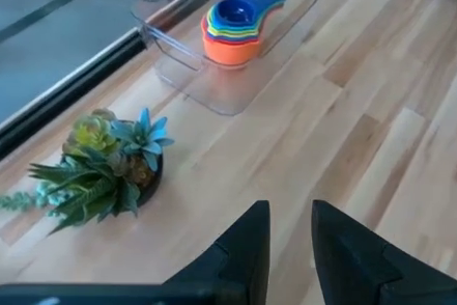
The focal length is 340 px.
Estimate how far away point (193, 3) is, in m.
0.550
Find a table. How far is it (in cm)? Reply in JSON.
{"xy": [448, 177], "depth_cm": 44.0}
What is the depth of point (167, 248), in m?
0.363
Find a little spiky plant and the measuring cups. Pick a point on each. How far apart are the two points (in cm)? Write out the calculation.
Little spiky plant: pixel (101, 171), depth ≈ 28.8 cm
Measuring cups: pixel (232, 31), depth ≈ 43.5 cm
Offset in the image plane ≈ 20.2 cm
Depth offset = 43.5 − 28.8 = 14.7 cm
Total distance = √(offset in the image plane² + depth offset²) = √(20.2² + 14.7²) = 25.0 cm
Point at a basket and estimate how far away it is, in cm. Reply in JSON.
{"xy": [210, 96], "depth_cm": 46.8}
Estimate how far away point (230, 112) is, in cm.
45.8
